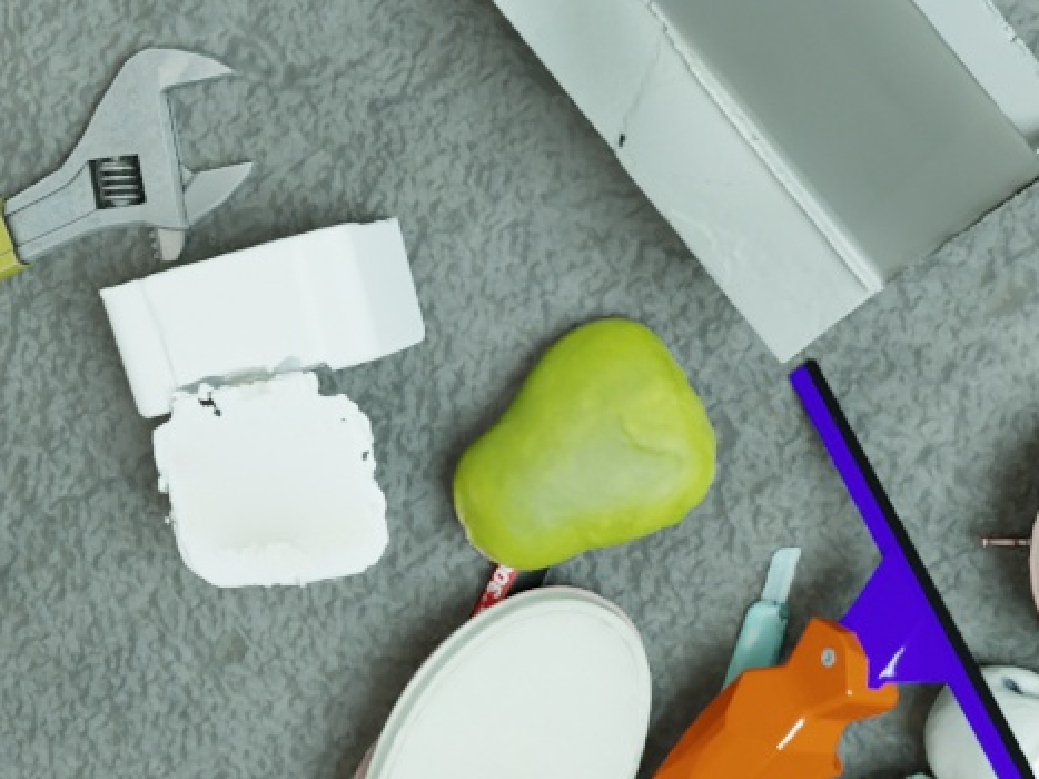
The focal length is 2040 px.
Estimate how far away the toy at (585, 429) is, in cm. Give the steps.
Endpoints: (459, 523), (694, 386)
Real size ≈ 10.9 cm
Size in pixels = √((694 - 459)² + (523 - 386)²) = 272 px
Depth = focal length × real size / size in pixels = 2040 × 10.9 / 272 = 81.8 cm
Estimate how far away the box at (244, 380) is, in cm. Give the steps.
Endpoints: (246, 247), (334, 580)
Real size ≈ 13.6 cm
Size in pixels = √((334 - 246)² + (580 - 247)²) = 344 px
Depth = focal length × real size / size in pixels = 2040 × 13.6 / 344 = 80.7 cm
